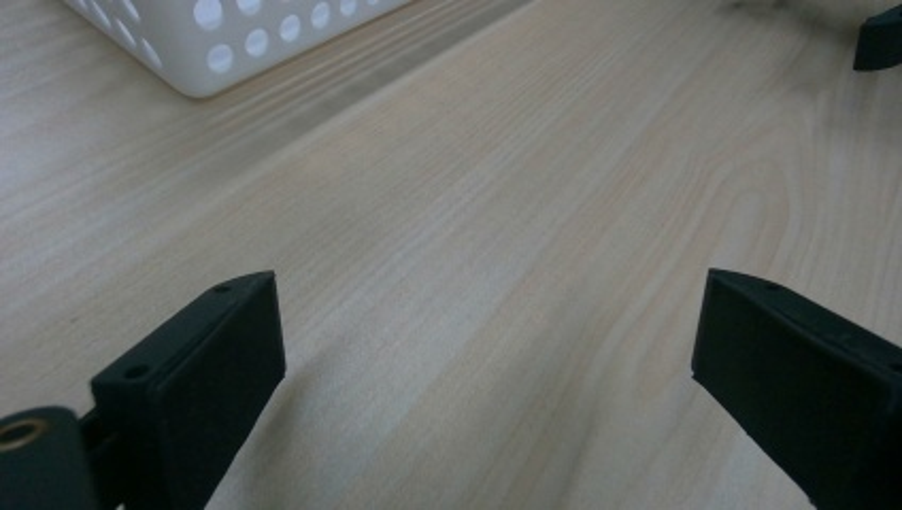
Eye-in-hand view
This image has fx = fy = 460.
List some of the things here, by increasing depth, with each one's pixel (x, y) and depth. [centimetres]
- black plastic part: [817, 392]; 7.4 cm
- white plastic basket: [201, 47]; 13.9 cm

